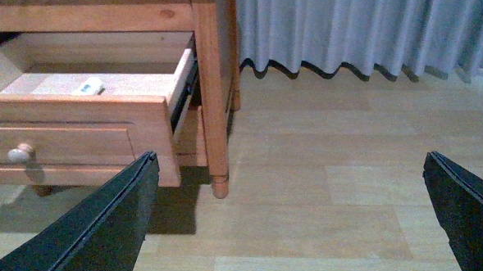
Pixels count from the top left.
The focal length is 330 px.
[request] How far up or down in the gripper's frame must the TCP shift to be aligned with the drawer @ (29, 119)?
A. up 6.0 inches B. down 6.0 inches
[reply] B
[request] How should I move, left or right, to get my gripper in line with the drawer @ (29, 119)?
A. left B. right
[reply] A
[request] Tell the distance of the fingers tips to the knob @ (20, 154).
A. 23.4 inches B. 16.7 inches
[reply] B
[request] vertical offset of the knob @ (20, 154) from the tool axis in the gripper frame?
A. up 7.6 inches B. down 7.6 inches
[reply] B
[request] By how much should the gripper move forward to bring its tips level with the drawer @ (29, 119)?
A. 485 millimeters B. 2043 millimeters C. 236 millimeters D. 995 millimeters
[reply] C
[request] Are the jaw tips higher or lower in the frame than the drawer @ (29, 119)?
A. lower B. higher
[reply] A
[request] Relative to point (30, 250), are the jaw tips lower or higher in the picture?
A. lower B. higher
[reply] B
